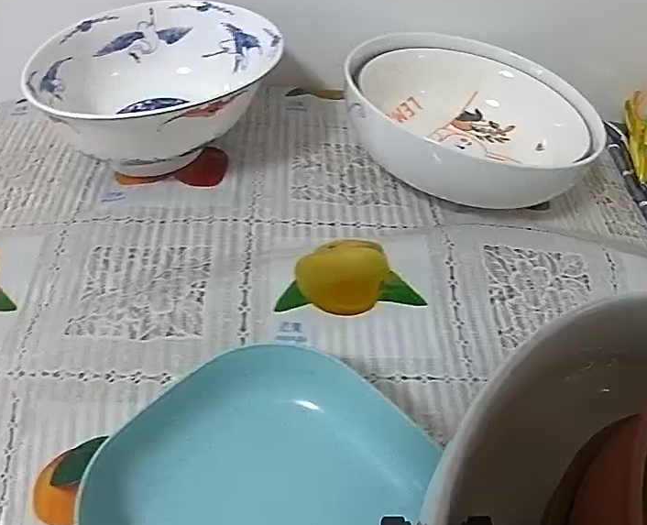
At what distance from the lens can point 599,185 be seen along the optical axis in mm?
446

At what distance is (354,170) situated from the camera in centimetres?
40.8

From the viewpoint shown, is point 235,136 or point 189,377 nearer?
point 189,377

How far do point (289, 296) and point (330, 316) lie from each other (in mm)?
25

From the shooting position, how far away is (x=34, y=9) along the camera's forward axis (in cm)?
40.7

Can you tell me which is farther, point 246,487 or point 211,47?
point 211,47

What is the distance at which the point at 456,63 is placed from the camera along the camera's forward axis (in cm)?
45.2

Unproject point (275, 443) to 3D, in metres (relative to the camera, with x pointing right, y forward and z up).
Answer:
(-0.023, 0.243, -0.080)

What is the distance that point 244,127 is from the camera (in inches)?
17.12

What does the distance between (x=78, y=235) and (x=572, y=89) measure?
0.382m

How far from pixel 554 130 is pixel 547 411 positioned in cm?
36.5

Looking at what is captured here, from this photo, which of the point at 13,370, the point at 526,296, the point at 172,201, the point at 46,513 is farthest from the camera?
the point at 172,201

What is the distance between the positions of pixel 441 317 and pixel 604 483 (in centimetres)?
24.0

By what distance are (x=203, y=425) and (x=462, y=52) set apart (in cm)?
37.0

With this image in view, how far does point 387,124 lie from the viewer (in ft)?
1.111

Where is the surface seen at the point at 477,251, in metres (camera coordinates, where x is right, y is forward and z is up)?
(0.097, 0.351, 0.008)

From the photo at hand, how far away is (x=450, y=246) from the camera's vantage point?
0.351 m

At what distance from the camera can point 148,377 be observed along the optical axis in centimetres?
27.5

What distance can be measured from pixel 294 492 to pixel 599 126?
335 mm

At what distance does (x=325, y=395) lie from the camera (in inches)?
9.73

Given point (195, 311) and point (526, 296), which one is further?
point (526, 296)

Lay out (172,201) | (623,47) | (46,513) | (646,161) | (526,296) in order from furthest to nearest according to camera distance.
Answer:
(623,47) → (646,161) → (172,201) → (526,296) → (46,513)

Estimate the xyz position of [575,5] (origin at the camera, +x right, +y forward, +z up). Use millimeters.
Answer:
(206, 435, 244)
